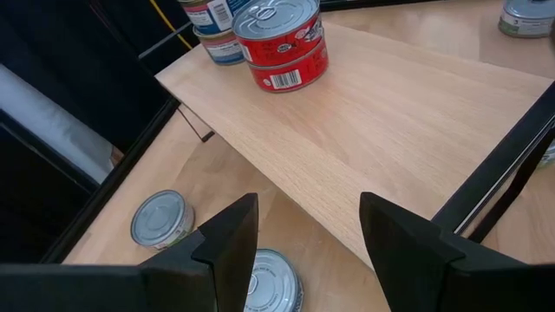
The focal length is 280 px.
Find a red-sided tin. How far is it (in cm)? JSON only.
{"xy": [276, 26], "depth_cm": 25.2}
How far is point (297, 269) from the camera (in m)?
0.331
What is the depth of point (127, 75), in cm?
155.4
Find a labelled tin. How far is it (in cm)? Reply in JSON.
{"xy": [162, 221], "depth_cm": 39.7}
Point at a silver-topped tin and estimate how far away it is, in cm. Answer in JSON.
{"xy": [274, 294], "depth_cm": 29.4}
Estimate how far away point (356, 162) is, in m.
0.216
